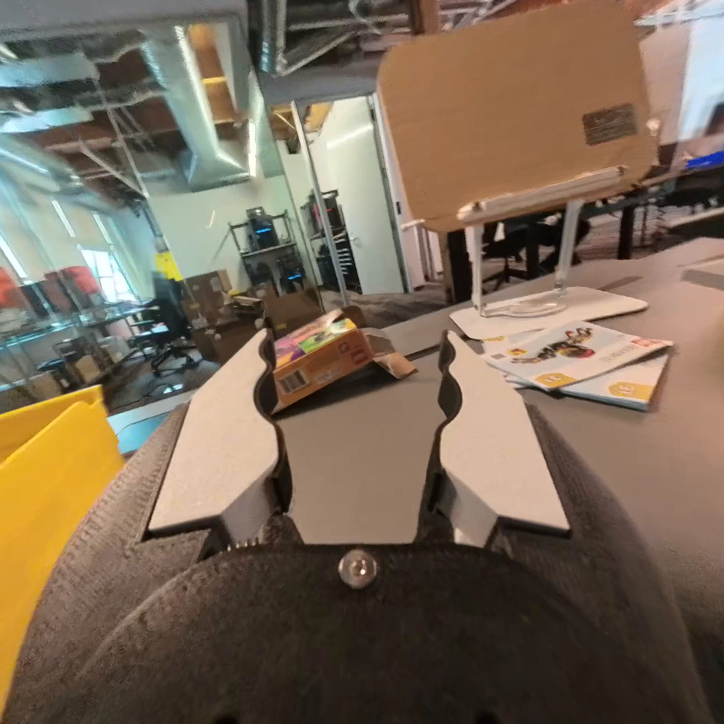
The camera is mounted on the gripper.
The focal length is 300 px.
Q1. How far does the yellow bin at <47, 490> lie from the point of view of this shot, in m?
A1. 0.173 m

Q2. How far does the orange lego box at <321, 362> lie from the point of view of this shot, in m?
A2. 0.337 m

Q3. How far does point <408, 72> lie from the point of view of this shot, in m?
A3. 0.377 m

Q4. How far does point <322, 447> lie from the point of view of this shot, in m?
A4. 0.275 m

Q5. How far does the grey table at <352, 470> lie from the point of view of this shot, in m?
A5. 0.240 m

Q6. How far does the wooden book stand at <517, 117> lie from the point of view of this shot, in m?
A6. 0.389 m

